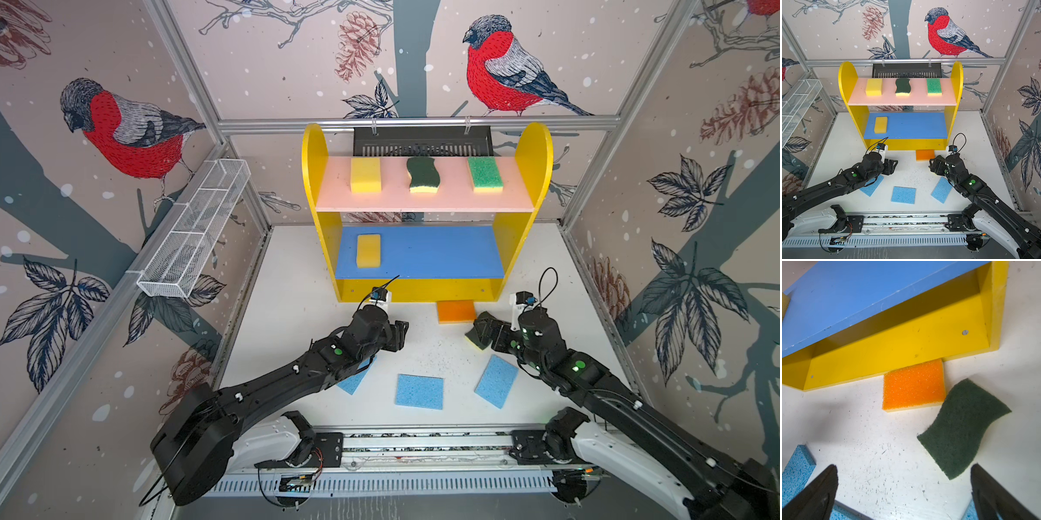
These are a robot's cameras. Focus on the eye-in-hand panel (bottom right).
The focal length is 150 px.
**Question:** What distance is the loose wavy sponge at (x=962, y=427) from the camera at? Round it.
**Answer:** Its depth is about 19 cm.

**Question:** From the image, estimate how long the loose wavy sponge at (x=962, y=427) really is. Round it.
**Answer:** Estimated 11 cm.

